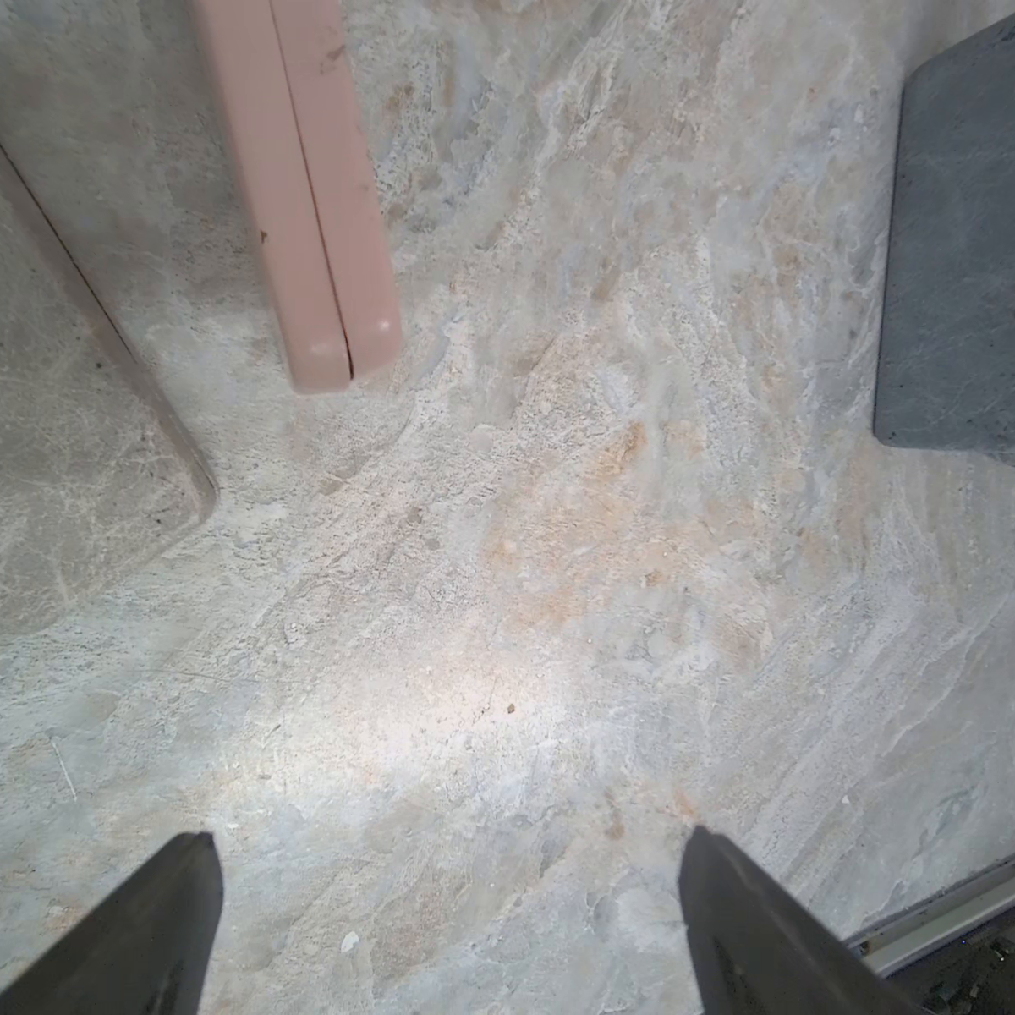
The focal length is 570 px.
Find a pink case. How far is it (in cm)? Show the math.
Location: (276, 44)
Edge pixels: (243, 201), (372, 168)
Apparent size = √((372 − 243)² + (201 − 168)²) = 133 px
Physical size ≈ 2.9 cm
Distance = focal length × physical size / apparent size = 570 × 2.9 / 133 = 12.4 cm
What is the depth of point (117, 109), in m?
0.166
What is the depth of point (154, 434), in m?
0.154
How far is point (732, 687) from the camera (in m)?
0.291
